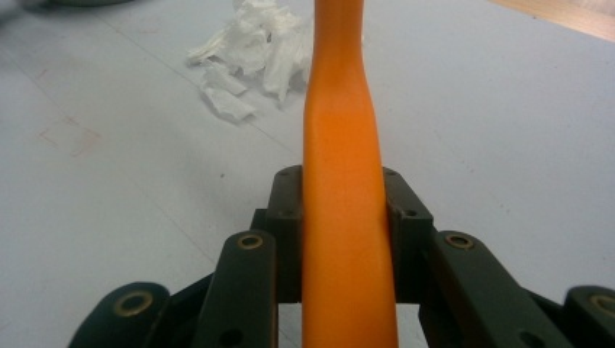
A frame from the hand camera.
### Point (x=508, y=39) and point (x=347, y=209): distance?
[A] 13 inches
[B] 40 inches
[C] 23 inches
A

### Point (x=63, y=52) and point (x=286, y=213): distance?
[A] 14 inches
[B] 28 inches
A

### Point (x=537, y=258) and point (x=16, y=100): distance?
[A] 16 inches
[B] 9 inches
A

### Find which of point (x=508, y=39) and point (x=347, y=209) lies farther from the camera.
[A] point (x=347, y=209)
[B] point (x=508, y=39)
B

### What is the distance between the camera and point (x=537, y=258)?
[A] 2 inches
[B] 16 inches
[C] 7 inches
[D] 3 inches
C

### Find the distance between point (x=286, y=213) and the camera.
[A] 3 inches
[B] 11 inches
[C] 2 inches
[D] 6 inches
A

